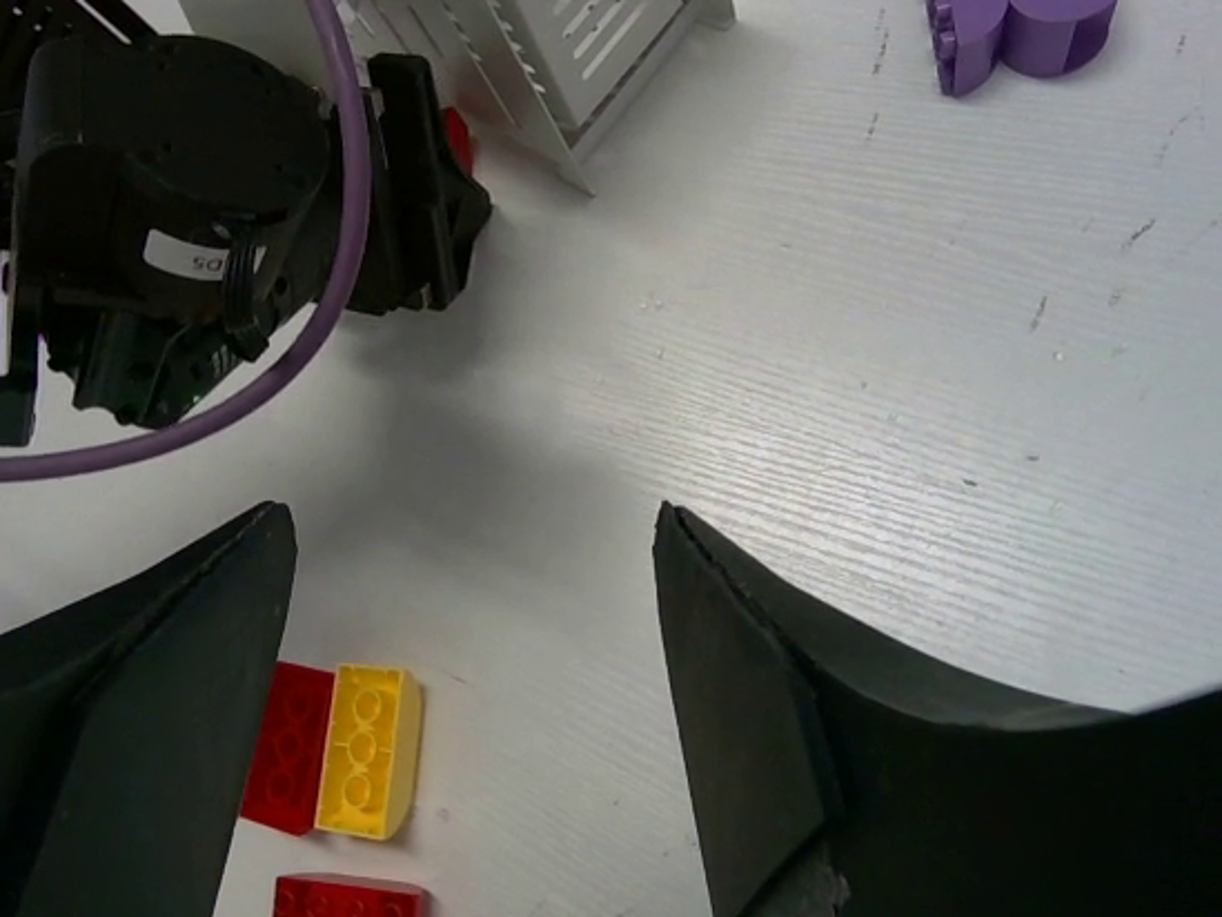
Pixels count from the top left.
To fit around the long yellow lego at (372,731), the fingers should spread 3.8 cm.
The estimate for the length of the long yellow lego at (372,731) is 6.4 cm.
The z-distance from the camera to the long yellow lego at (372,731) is 34.6 cm.
